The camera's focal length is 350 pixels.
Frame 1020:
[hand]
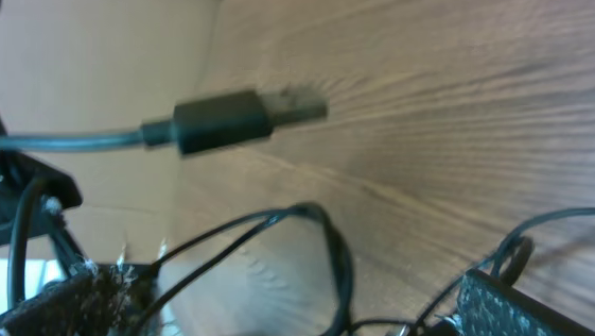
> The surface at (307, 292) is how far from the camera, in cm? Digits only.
43.5
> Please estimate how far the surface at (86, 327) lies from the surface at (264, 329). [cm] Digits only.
46.3
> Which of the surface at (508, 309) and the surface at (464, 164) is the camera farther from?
surface at (464, 164)
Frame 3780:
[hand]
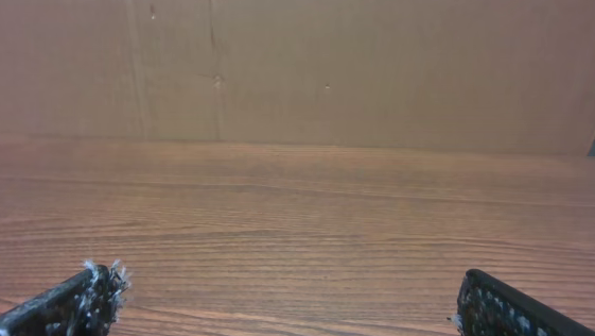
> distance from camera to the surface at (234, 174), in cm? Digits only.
53.3
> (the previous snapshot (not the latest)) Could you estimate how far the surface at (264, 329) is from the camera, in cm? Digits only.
49.9
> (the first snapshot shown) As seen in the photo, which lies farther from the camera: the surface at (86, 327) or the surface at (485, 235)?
surface at (485, 235)
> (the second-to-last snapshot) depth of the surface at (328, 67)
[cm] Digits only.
47.9
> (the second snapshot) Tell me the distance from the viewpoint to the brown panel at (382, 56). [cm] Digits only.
56.4
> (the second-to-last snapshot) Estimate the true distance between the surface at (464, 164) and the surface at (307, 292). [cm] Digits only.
25.0
